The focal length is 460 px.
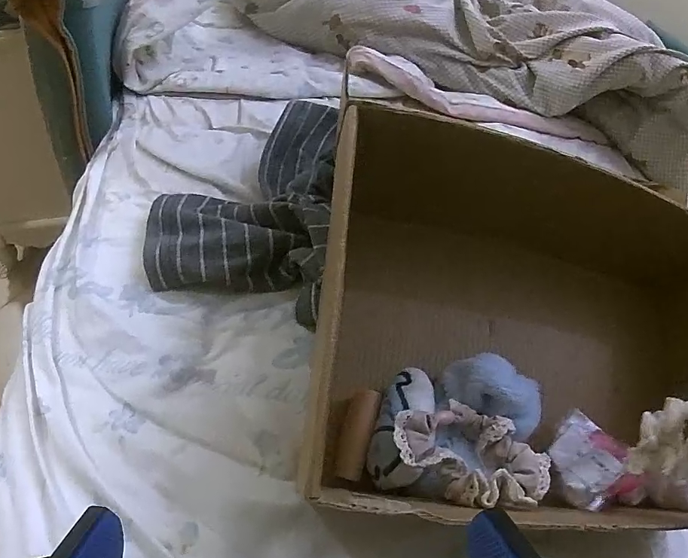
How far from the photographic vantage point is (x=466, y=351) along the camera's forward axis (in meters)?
0.29

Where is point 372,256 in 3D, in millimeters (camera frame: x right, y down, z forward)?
(19, -15, 304)

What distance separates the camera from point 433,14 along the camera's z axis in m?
0.67

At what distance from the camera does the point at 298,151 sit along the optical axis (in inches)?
16.04

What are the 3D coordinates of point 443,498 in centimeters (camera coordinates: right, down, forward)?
(4.9, 10.1, 19.7)

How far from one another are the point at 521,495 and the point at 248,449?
0.15m

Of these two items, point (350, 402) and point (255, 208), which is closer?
point (350, 402)

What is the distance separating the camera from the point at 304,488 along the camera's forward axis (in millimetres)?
153

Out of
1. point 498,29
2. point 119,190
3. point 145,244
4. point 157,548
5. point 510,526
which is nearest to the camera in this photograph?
point 510,526

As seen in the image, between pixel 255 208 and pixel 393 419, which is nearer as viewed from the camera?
pixel 393 419

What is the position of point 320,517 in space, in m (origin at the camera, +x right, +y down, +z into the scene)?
(-0.011, 0.124, 0.220)

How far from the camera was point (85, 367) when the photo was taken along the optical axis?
26.1 centimetres

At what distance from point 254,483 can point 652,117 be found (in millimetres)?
799

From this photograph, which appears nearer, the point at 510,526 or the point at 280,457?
the point at 510,526

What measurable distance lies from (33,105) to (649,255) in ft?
2.74

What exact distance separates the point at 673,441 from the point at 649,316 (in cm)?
16.2

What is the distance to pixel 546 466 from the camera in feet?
0.65

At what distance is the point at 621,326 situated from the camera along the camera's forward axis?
1.029 ft

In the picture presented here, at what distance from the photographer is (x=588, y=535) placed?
0.779 feet

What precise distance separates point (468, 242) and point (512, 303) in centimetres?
5.2

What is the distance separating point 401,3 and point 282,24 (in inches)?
7.93

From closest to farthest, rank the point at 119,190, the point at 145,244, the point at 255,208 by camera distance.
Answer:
1. the point at 145,244
2. the point at 255,208
3. the point at 119,190

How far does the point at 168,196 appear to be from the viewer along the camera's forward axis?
0.35 meters
